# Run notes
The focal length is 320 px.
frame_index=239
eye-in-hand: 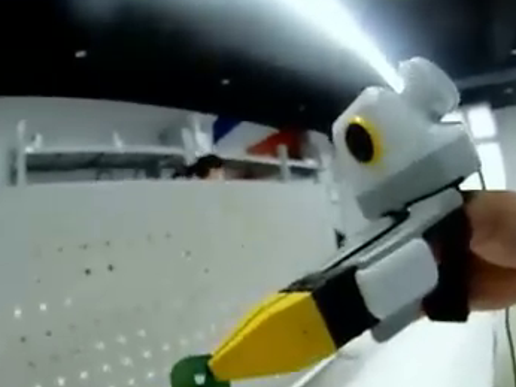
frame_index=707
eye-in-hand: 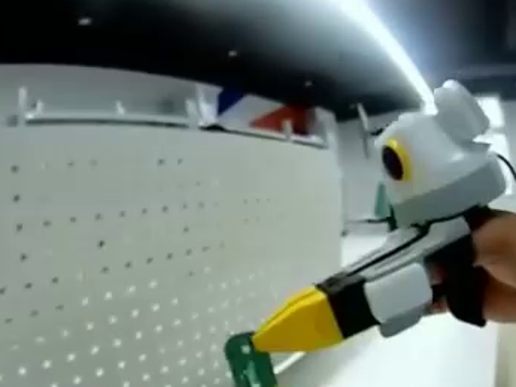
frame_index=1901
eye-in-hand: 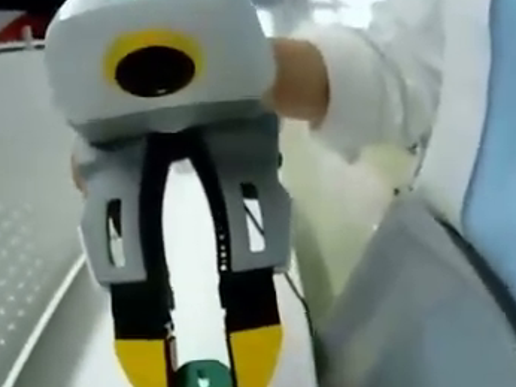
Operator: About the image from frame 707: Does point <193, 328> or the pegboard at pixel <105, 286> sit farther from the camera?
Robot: point <193, 328>
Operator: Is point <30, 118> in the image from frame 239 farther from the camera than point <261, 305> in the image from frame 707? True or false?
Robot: true
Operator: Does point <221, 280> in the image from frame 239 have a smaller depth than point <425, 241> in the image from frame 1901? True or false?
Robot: false
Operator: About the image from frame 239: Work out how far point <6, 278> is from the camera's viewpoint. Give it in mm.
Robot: 206
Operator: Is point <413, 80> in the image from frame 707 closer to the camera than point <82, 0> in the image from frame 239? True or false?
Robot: false
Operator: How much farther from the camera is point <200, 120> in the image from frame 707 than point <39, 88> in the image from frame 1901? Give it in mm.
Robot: 2487
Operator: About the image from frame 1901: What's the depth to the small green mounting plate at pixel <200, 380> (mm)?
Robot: 108
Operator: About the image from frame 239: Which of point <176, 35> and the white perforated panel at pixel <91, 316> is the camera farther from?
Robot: point <176, 35>
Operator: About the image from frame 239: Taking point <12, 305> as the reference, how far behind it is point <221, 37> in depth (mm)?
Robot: 2335
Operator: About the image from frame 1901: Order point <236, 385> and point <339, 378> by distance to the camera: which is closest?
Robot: point <236, 385>
